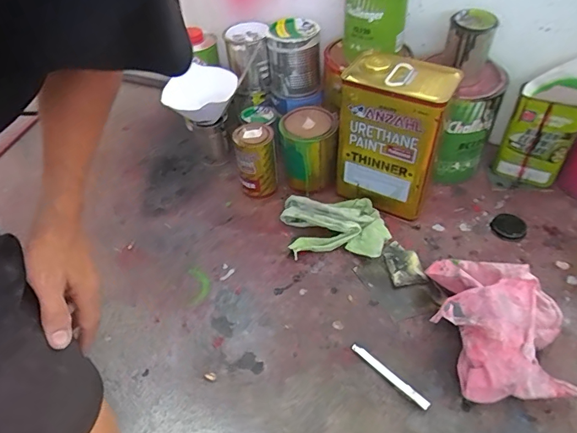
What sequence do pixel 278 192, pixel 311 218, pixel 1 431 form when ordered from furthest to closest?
pixel 278 192 → pixel 311 218 → pixel 1 431

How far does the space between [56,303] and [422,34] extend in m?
0.81

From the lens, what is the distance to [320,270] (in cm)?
73.8

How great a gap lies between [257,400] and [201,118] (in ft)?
1.78

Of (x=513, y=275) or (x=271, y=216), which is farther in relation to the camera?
(x=271, y=216)

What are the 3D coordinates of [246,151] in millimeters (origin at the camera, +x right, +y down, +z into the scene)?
(-74, -116, 786)

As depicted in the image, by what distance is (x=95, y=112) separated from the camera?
426 mm

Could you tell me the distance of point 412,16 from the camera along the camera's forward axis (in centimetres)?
90.1

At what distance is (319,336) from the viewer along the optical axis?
0.66 m

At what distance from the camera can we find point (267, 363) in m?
0.62

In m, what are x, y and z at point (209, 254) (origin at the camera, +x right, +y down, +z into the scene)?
(-0.139, 0.066, 0.772)

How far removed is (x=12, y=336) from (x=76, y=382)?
83 mm

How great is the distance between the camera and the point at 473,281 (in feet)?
1.98

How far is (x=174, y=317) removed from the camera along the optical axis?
689 millimetres

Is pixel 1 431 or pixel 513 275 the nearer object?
pixel 1 431

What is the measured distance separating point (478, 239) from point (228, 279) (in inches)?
17.37

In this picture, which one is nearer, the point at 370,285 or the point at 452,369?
the point at 452,369

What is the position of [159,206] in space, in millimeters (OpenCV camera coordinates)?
(-254, -20, 868)

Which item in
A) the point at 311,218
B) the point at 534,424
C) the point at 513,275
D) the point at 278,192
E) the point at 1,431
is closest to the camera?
the point at 1,431

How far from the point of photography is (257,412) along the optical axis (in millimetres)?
577

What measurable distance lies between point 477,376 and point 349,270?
25.2 centimetres

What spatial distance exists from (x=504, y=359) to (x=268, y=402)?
307mm

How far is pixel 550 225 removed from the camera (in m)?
0.79
